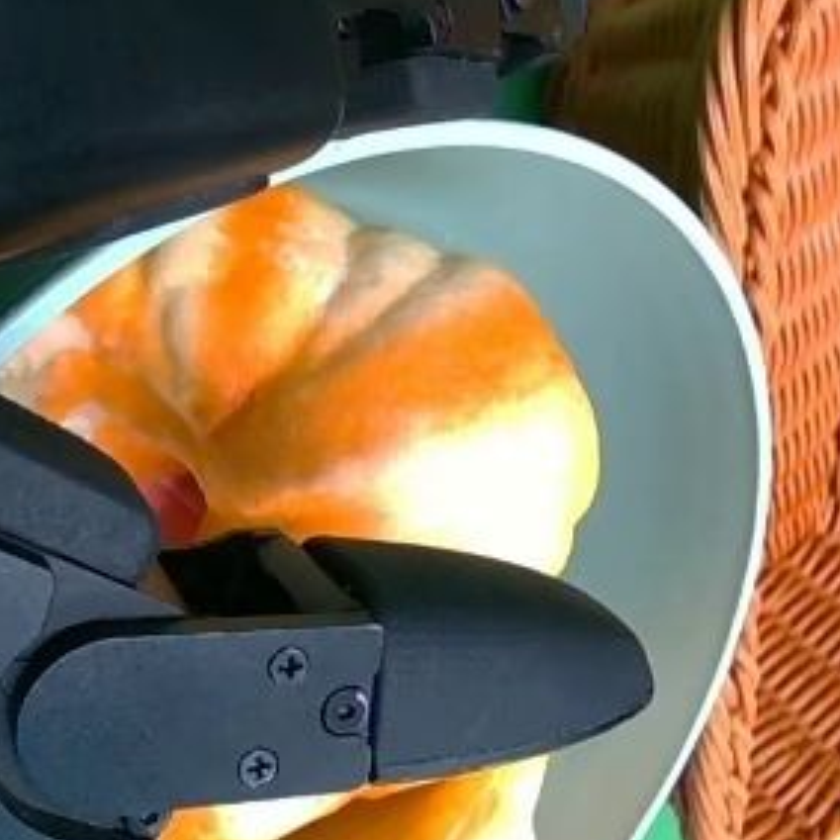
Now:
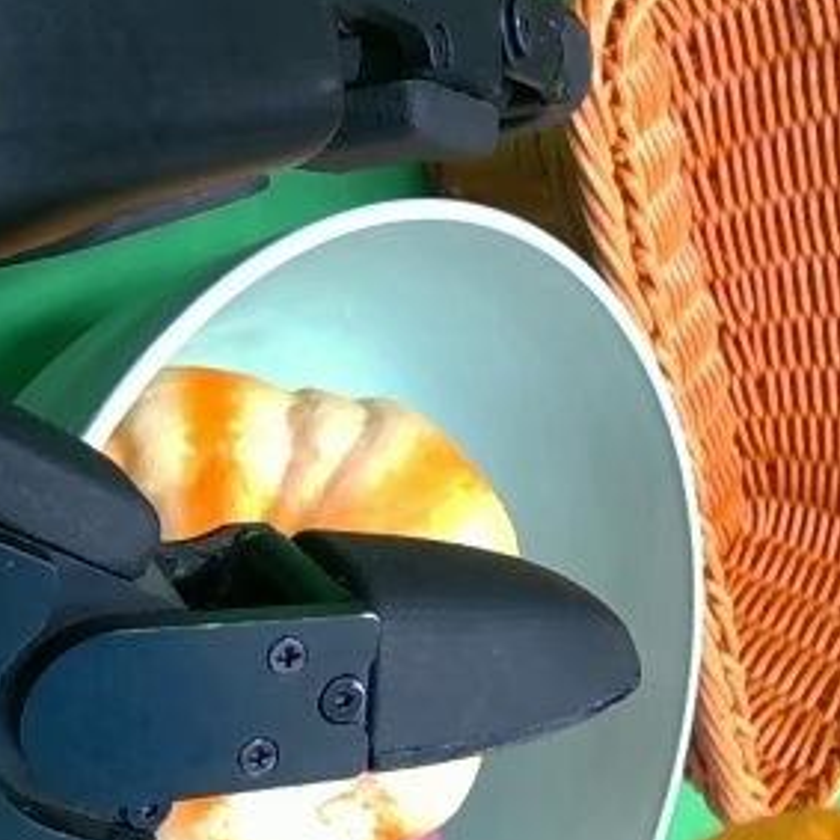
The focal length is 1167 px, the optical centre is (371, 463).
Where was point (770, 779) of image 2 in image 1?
[760, 818]
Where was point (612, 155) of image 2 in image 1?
[750, 167]
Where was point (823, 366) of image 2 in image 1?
out of view
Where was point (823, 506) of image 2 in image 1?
out of view
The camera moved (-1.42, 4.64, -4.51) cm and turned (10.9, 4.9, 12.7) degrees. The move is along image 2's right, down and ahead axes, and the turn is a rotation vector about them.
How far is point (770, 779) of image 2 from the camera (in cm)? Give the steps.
In image 1: (760, 818)
Lens distortion: small
Corrected for the turn = (760, 818) rotated by (-10.9, -4.9, -12.7) degrees = (772, 971)
Shift in y = 971 − 779 = 192 px
Pixels from centre = 971 − 463 = 508 px
Depth = (focal length × move down − pixels from centre × move ahead) / shift = (1167 × 4.64 − 508 × (-4.51)) / 192 = (5414.88 − (-2291.08)) / 192 = 7705.96 / 192 = 40.1 cm
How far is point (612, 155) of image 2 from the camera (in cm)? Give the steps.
In image 1: (750, 167)
Lens distortion: small
Corrected for the turn = (750, 167) rotated by (-10.9, -4.9, -12.7) degrees = (586, 337)
Shift in y = 337 − 155 = 182 px
Pixels from centre = 337 − 463 = -126 px
Depth = (focal length × move down − pixels from centre × move ahead) / shift = (1167 × 4.64 − (-126) × (-4.51)) / 182 = (5414.88 − 568.26) / 182 = 4846.62 / 182 = 26.6 cm
